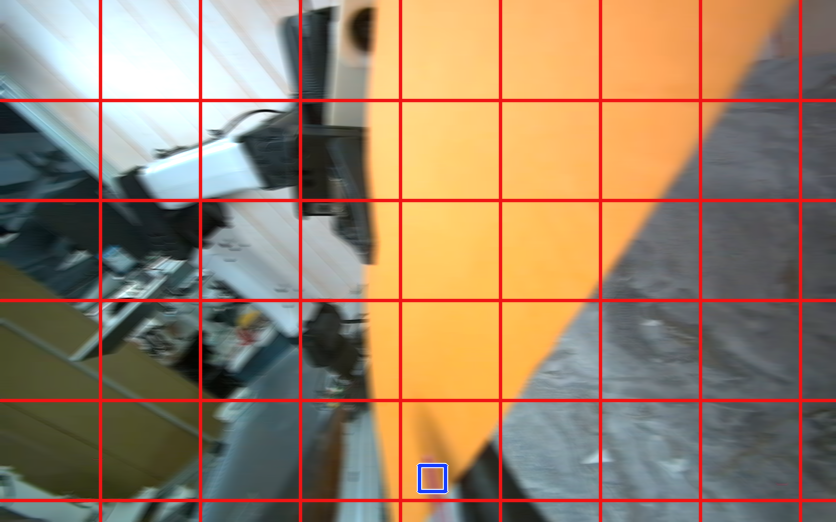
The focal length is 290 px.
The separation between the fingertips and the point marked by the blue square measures 1.8 cm.
